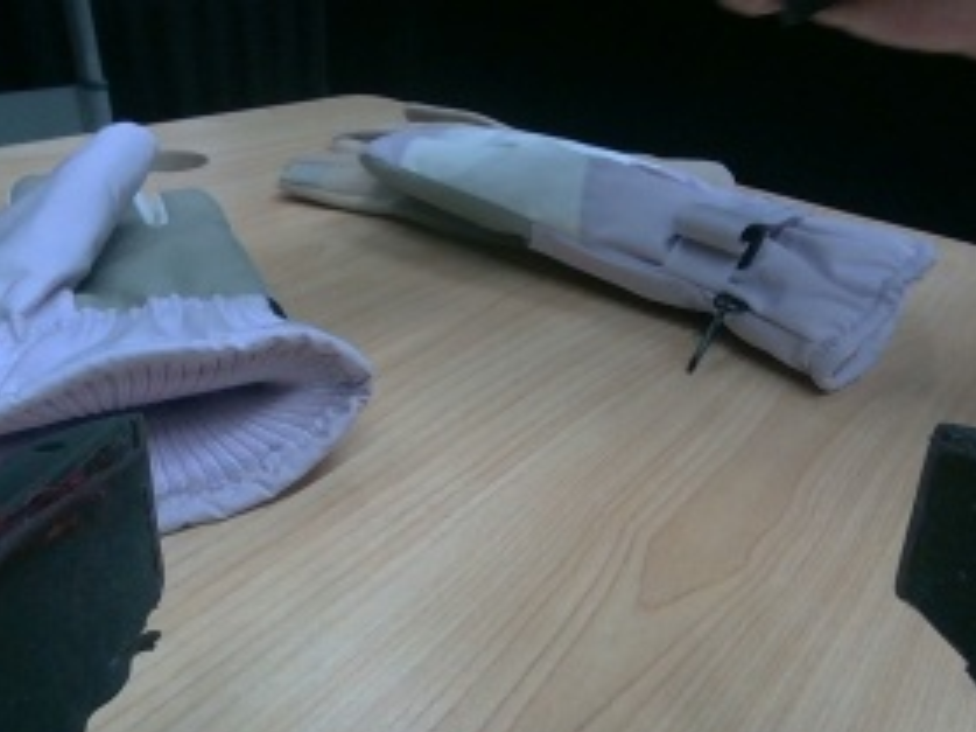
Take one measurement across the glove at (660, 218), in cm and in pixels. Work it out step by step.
Physical size: about 20.8 cm
Edge pixels: (455, 124), (894, 325)
Apparent size = sqrt((894 - 455)^2 + (325 - 124)^2) = 483 px
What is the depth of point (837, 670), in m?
0.16
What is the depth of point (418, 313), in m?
0.30
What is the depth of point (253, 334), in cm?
18.6
